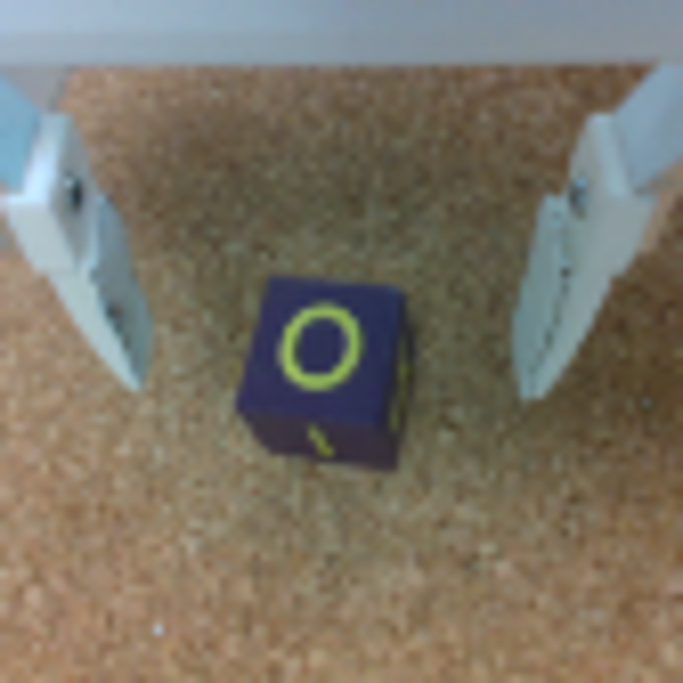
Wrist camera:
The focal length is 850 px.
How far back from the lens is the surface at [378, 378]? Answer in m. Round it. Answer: 0.19 meters.
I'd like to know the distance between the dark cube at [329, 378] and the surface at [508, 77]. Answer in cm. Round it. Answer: 13 centimeters.
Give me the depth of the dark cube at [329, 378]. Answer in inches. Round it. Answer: 8 inches.
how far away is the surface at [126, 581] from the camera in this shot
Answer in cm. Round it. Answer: 22 centimeters.
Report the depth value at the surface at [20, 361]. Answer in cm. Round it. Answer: 25 centimeters.
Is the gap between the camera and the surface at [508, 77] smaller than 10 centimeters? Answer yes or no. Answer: No.
